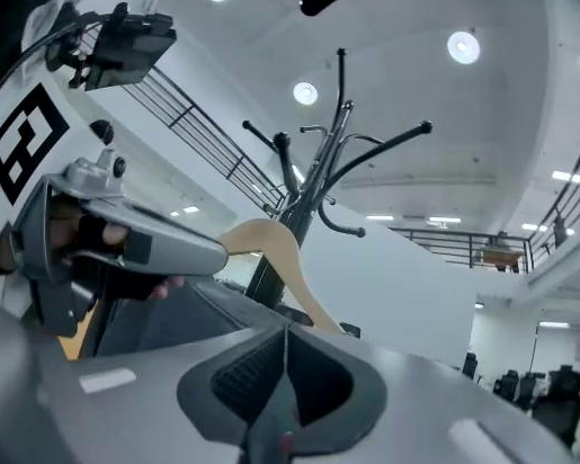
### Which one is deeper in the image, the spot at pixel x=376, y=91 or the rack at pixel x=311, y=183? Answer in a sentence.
Given the rack at pixel x=311, y=183 and the spot at pixel x=376, y=91, the farther one from the lens is the spot at pixel x=376, y=91.

